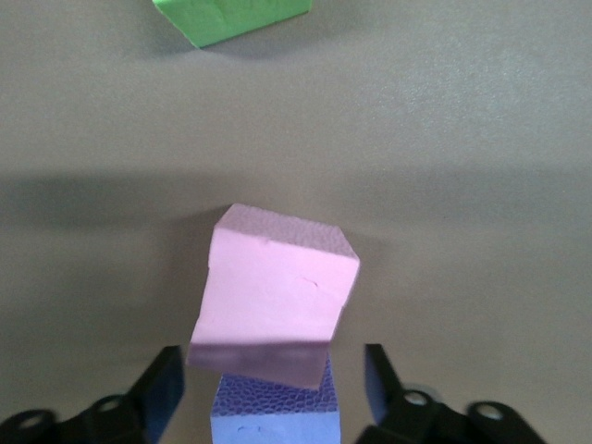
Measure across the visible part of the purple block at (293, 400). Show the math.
True span ~ 4.9 cm
Opposite edges: (215, 400), (337, 400)
Apparent span = 337 - 215 = 122 px
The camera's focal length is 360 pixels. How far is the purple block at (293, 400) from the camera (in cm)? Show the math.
Depth = focal length * true span / apparent span = 360 * 4.9 / 122 = 14.5 cm
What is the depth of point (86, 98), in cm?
18.1
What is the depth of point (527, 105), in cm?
18.6
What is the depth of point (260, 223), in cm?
15.7
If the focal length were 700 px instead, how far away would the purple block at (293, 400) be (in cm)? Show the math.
Depth = focal length * true span / apparent span = 700 * 4.9 / 122 = 28.1 cm
